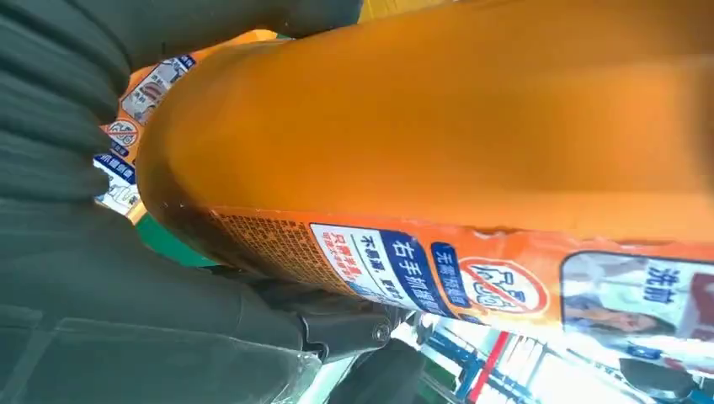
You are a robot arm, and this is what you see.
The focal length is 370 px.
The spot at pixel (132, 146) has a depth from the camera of 20.1cm.
